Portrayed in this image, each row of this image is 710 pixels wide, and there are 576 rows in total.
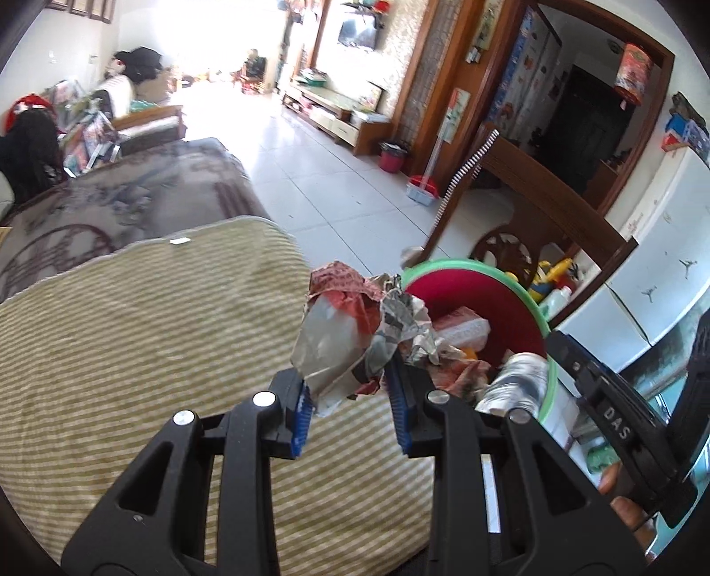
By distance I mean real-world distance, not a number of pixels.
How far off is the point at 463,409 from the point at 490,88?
233.8cm

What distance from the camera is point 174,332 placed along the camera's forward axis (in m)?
0.246

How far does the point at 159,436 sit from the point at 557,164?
4195 millimetres

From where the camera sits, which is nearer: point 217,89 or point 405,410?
point 405,410

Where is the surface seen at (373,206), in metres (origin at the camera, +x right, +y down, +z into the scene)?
(0.148, -0.514, 1.911)

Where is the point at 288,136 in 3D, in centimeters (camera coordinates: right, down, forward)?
(-67.8, -149.4, 254.9)

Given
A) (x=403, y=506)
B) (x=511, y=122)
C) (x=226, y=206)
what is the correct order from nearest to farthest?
1. (x=403, y=506)
2. (x=226, y=206)
3. (x=511, y=122)

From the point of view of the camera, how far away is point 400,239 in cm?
171.6

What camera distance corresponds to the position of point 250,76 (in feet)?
11.634

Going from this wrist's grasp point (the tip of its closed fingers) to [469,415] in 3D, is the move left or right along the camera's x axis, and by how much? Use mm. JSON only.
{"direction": "right", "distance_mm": 34}

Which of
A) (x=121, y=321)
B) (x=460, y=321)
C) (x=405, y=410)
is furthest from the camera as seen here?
(x=460, y=321)

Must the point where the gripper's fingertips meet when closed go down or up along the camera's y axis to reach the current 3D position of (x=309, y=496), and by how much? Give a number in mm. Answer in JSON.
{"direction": "down", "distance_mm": 152}

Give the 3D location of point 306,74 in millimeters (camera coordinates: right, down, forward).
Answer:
(-642, -2801, 2958)

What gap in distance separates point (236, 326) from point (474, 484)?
274mm

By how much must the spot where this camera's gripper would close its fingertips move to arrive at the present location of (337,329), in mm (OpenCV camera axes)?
(-5, -17, -39)

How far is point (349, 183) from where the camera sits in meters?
2.062

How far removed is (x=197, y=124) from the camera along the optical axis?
2.474 m

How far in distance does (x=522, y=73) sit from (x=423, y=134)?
121.1 cm

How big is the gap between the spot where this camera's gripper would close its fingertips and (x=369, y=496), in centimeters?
16.5

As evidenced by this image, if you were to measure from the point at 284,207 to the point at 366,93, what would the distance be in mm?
1843

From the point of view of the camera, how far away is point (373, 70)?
2311 millimetres

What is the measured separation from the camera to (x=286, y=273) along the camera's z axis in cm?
33.3

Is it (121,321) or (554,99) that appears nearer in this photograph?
(121,321)

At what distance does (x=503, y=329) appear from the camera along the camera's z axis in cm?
35.8

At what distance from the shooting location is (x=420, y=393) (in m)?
0.083

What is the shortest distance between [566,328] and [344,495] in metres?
1.479
